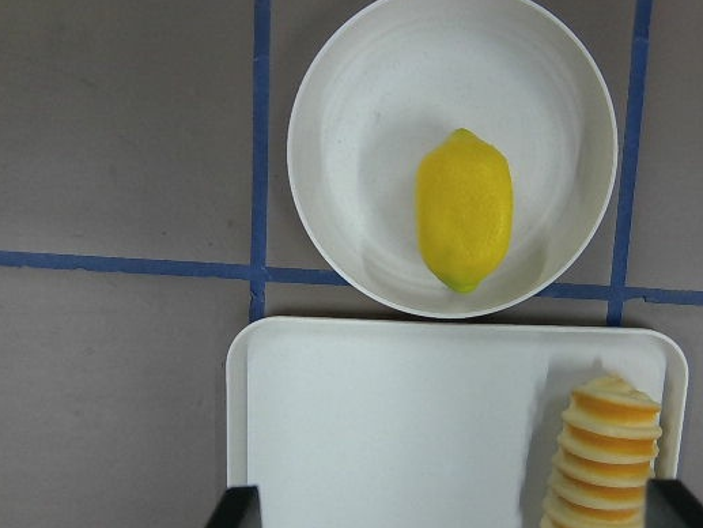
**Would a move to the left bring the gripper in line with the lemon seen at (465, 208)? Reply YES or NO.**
NO

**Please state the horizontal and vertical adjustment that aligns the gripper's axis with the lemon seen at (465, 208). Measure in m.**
right: 0.023 m, up: 0.070 m

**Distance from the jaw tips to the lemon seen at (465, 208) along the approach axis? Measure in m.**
0.202 m

